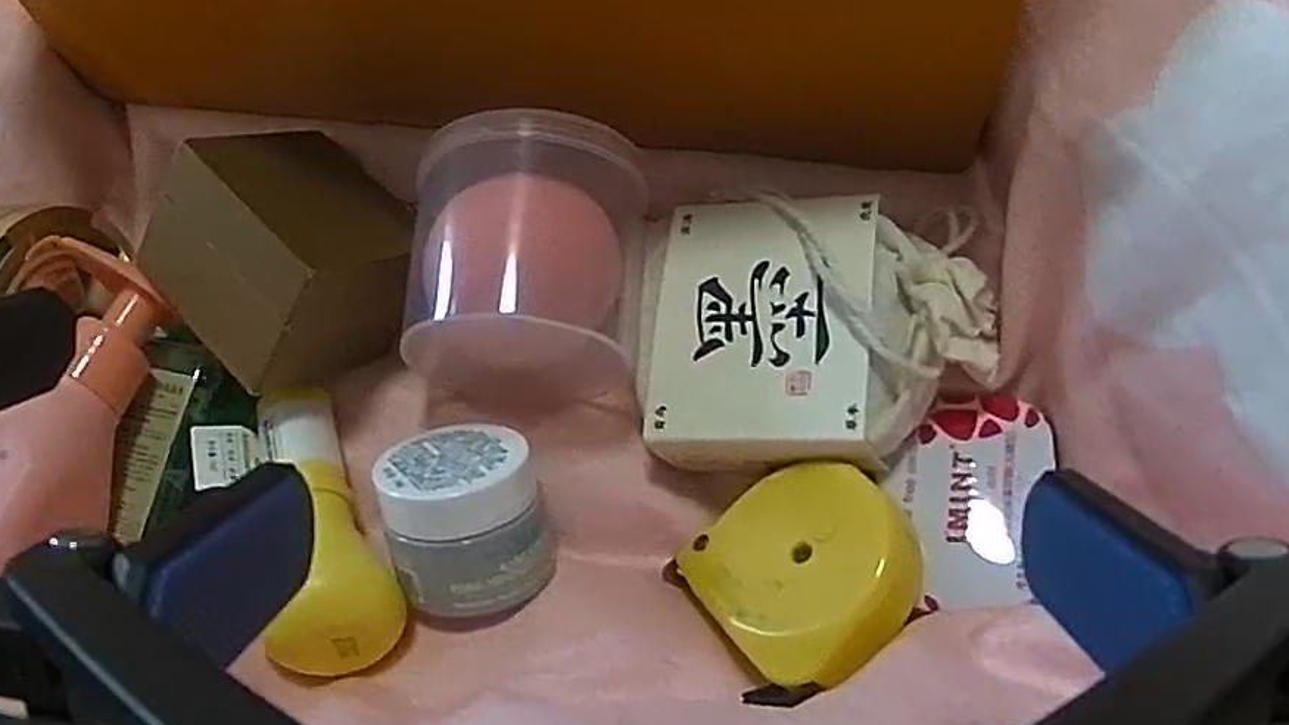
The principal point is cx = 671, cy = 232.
From the gripper camera's point of view, where exactly is the pink pump bottle? Please answer with x, y, z in centimeters using the axes x right, y down, z forward. -> -16.9, 6.1, 24.6
Assuming the axes x right, y down, z forward, what is the location of the yellow tape measure in centimeters relative to the camera? -> 3.1, 8.3, 24.3
where is the pink sponge relative to the camera? answer as x, y, z in centimeters, using x right, y down, z forward. -> -3.9, 1.2, 26.6
Express the location of the small grey jar relative to the camera as a 3D vector in centimeters, with the axes being x right, y down, z forward. -> -4.7, 7.1, 24.4
quick one: x, y, z of the white drawstring pouch from the camera in centimeters? axes x right, y down, z forward. -> 6.3, 2.3, 26.2
